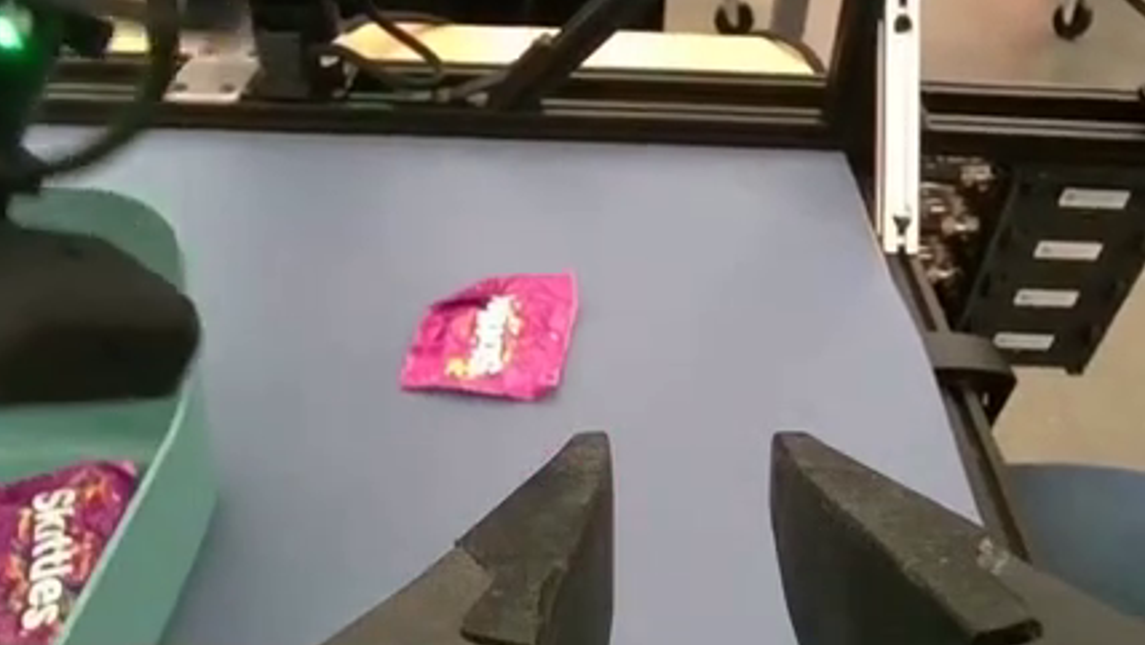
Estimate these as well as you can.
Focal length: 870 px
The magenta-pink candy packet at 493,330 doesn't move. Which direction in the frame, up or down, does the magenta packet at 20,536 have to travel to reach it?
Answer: up
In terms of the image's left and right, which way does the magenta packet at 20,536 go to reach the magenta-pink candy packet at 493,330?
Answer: right
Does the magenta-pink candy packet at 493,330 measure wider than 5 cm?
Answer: yep
